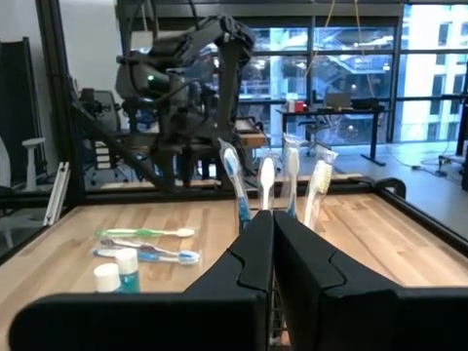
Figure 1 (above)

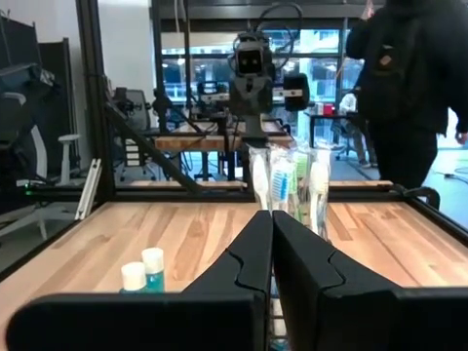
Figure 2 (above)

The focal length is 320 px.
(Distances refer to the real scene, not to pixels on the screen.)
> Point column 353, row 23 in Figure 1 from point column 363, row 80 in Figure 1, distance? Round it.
Around 74 cm.
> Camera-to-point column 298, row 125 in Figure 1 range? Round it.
Around 424 cm.
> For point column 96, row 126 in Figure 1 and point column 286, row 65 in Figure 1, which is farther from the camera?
Point column 286, row 65 in Figure 1.
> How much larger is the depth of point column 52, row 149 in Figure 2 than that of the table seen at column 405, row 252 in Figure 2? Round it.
Around 212 cm.
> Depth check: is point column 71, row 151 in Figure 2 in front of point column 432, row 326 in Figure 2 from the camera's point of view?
Nope.
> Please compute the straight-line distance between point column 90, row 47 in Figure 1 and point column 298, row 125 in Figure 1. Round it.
Around 263 cm.
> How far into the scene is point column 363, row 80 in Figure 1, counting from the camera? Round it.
Around 429 cm.
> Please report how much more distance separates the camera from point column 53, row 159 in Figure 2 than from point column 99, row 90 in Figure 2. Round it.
Around 185 cm.
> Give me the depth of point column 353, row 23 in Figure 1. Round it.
Around 410 cm.
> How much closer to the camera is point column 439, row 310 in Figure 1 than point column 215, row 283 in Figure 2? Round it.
3 cm.
